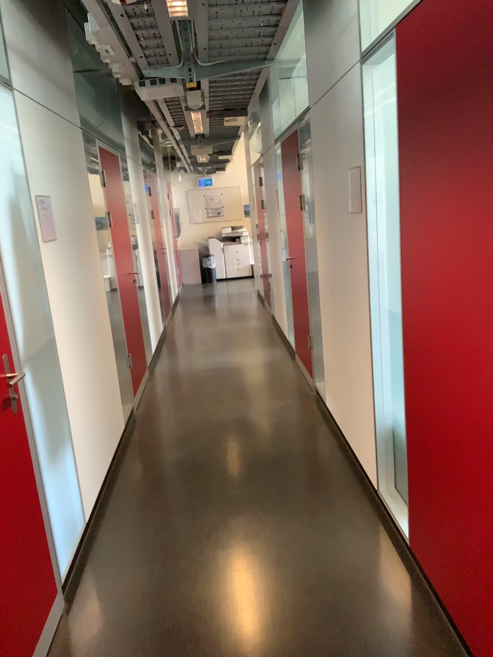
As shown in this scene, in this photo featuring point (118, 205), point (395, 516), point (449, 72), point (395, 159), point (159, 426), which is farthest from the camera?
point (118, 205)

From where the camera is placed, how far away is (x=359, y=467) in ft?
10.5

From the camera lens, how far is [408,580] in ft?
7.45

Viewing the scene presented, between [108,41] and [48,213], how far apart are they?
2.72 ft

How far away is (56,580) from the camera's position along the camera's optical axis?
226cm

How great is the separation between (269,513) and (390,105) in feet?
6.69

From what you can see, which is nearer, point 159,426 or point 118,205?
point 159,426

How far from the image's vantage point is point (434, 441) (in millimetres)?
1959

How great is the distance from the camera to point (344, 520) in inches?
107

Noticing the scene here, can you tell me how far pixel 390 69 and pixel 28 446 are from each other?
6.83 feet

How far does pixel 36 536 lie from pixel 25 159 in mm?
1503

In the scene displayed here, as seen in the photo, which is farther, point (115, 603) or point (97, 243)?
point (97, 243)

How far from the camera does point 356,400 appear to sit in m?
3.13

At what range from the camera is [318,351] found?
13.3 feet

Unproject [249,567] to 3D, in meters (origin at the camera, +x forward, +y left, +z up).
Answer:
(2.44, -0.02, -1.09)

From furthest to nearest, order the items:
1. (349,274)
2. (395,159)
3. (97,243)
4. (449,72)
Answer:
(97,243), (349,274), (395,159), (449,72)

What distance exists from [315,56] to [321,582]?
8.36ft

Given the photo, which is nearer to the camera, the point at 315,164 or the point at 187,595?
the point at 187,595

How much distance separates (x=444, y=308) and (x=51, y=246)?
6.09 ft

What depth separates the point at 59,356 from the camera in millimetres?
2541

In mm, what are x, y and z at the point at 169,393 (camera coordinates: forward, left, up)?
(4910, 678, -638)

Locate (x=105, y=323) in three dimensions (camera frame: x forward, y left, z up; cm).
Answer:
(378, 96, -1)

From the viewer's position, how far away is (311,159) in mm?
3340
